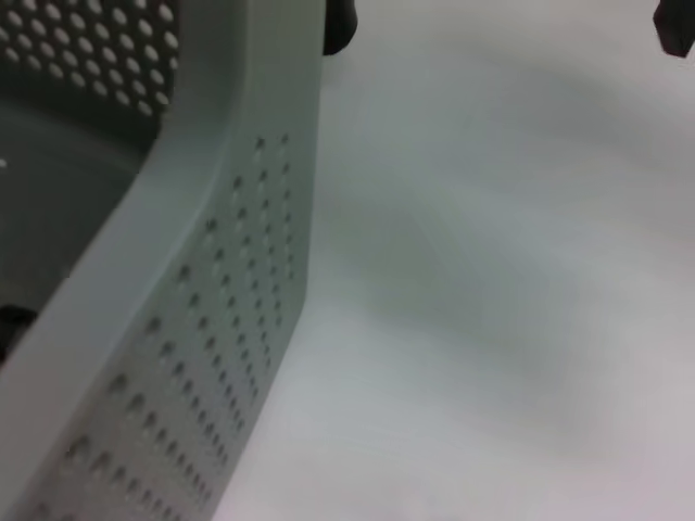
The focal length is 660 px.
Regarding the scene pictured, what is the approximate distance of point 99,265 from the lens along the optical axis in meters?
0.082

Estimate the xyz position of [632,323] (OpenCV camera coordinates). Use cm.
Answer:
(11.0, 2.2, 25.0)

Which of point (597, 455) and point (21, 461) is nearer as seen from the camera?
point (21, 461)

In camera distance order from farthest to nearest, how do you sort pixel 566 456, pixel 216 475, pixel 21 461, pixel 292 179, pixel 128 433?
pixel 566 456 > pixel 216 475 > pixel 292 179 > pixel 128 433 > pixel 21 461

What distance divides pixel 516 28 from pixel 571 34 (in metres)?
0.027

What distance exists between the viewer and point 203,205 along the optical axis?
8.6 centimetres

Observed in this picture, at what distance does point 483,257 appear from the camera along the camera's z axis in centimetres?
26.2

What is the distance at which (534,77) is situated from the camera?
1.013 feet

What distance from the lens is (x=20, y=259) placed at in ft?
0.818

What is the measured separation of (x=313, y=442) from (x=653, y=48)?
0.248 m

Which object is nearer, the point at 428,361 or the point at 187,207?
the point at 187,207

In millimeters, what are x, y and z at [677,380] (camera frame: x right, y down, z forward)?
(121, 42, 240)

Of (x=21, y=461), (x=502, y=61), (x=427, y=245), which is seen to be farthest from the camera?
(x=502, y=61)

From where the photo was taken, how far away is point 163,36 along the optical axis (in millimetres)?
214

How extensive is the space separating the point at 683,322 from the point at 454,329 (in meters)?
0.087

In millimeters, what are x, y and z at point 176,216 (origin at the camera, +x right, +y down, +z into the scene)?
(-21, -6, 85)

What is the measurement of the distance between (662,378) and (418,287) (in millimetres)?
93

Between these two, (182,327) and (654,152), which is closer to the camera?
(182,327)

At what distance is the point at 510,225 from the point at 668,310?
0.218 feet

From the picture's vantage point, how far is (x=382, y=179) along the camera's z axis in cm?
27.8

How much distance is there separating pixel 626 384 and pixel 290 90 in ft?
0.573

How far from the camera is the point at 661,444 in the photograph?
0.229 meters

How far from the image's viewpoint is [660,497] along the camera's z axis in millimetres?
221
